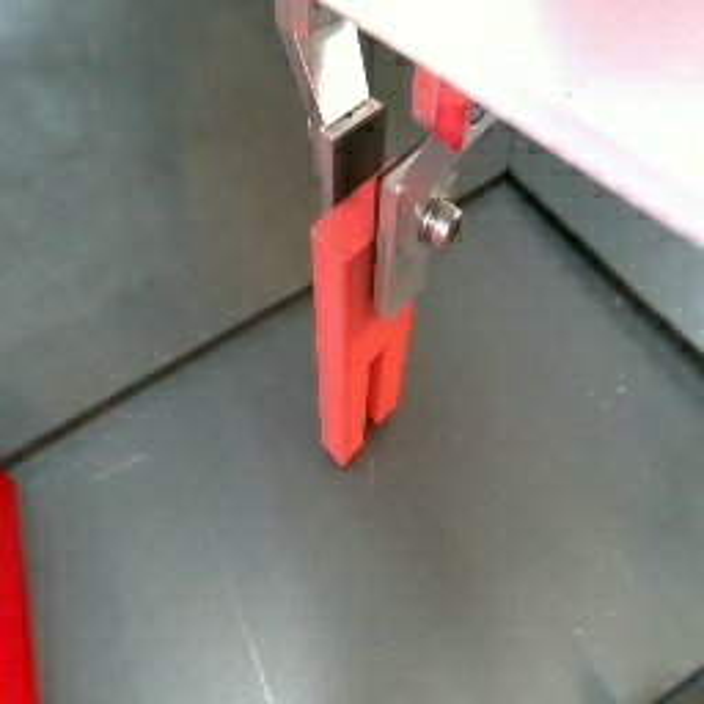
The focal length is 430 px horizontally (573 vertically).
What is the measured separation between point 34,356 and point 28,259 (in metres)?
0.03

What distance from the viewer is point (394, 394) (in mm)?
215

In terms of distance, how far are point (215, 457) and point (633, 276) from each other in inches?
9.78

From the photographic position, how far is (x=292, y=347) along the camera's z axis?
0.800ft

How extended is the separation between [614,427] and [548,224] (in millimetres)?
119

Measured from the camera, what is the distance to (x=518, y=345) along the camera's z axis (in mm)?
243

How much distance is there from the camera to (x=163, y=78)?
0.21 metres

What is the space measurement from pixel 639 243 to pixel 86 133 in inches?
11.91

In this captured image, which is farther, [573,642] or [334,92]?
[573,642]

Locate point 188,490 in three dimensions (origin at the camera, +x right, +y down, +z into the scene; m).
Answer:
(-0.074, 0.049, 0.205)

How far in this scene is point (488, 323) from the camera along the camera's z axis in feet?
0.82

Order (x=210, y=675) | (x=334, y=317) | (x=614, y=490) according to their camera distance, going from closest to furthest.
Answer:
(x=334, y=317) → (x=210, y=675) → (x=614, y=490)

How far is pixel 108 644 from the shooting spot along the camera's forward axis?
17.5 cm

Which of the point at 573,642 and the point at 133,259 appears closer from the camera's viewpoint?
the point at 573,642

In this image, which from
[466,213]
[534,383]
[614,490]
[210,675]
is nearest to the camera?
[210,675]

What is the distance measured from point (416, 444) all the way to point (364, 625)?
2.73 inches

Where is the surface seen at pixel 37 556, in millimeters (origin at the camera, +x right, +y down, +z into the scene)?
(-137, 68, 191)

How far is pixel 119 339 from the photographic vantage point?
219 millimetres

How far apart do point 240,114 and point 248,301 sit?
0.07 metres

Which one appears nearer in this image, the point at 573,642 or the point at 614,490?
the point at 573,642

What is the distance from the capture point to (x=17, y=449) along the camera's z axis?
0.676 ft

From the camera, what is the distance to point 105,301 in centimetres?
21.5

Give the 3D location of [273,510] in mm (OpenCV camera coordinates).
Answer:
(-33, 54, 201)
